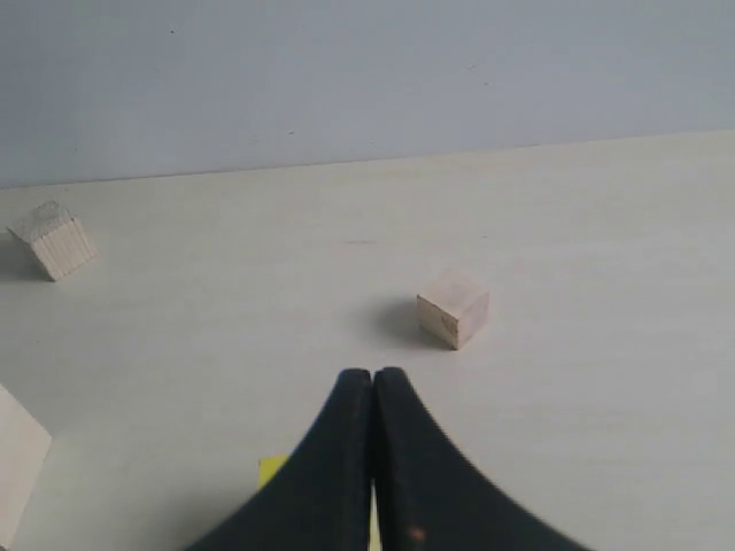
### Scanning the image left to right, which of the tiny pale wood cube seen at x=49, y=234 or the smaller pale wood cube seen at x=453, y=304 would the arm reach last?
the smaller pale wood cube

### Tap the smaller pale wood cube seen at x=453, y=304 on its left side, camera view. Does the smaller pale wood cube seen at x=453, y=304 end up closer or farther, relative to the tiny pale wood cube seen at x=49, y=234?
farther

